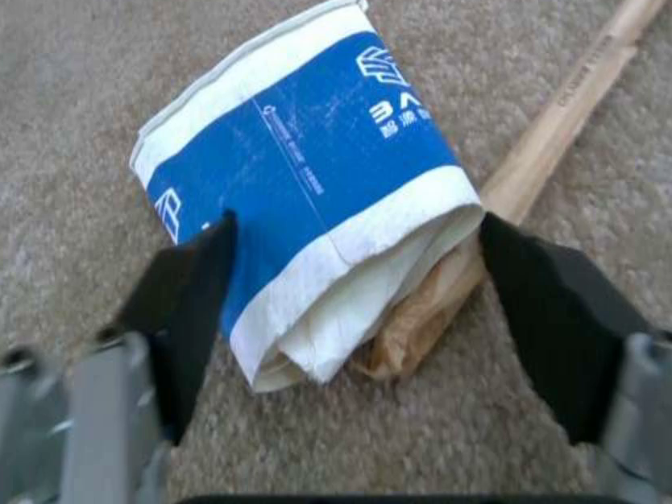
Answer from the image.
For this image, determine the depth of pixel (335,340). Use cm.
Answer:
About 12.1 cm.
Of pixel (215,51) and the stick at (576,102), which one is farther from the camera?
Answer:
Pixel (215,51) is the more distant one.
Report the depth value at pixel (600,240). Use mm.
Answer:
About 133 mm.
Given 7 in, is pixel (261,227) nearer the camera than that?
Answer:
Yes.
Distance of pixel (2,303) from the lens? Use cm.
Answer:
17.5 cm from the camera.
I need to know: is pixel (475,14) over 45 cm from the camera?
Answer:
No.
